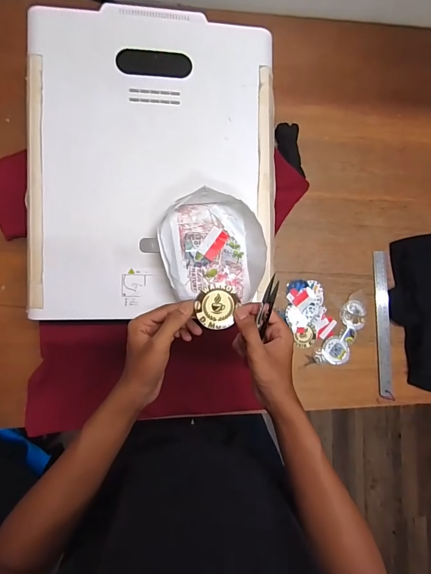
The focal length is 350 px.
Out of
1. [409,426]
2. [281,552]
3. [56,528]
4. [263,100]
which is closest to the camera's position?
[281,552]

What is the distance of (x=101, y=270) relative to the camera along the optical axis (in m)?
0.566

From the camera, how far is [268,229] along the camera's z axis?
0.600 meters

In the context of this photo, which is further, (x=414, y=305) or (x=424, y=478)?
(x=424, y=478)

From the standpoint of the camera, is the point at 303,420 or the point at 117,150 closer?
the point at 303,420

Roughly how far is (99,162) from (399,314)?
2.293 feet

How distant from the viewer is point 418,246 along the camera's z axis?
787 mm

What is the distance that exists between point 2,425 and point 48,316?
0.309 meters

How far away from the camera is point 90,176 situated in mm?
586

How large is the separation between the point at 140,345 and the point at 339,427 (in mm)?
1414

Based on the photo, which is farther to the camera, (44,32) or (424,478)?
(424,478)

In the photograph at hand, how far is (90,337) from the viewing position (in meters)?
0.654

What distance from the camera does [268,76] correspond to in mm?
628

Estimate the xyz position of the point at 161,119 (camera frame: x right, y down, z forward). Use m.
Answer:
(-0.090, -0.277, 0.600)

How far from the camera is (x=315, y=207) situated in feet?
2.595

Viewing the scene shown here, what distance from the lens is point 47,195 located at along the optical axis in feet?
1.865

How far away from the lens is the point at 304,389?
2.442 ft

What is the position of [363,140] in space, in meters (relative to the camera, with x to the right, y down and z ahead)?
(0.339, -0.333, 0.817)

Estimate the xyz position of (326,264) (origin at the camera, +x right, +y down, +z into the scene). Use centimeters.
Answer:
(25.3, -5.0, 79.0)

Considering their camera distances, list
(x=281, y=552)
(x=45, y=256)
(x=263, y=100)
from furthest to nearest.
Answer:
(x=263, y=100)
(x=45, y=256)
(x=281, y=552)

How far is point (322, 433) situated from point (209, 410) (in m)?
1.001

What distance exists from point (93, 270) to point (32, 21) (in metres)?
0.409

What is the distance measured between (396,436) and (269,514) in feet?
4.941
